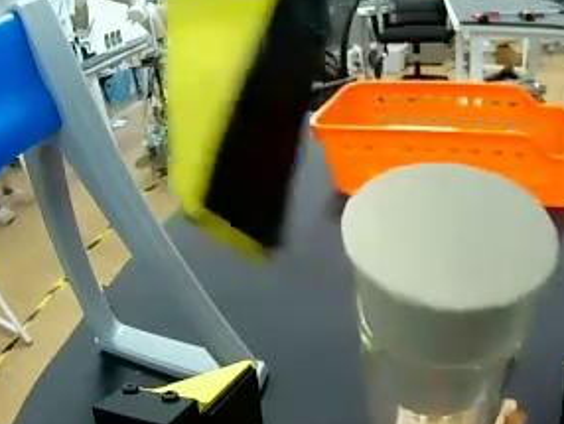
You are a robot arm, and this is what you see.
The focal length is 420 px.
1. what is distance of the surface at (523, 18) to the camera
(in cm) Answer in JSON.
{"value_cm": 138.0}
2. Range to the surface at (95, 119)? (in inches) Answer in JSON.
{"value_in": 7.7}
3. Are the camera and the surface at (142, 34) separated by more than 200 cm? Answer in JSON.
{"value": true}
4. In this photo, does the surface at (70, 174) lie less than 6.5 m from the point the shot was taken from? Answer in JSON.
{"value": true}
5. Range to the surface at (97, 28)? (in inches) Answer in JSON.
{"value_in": 121.5}
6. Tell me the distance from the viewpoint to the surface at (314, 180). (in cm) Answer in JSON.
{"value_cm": 50.5}
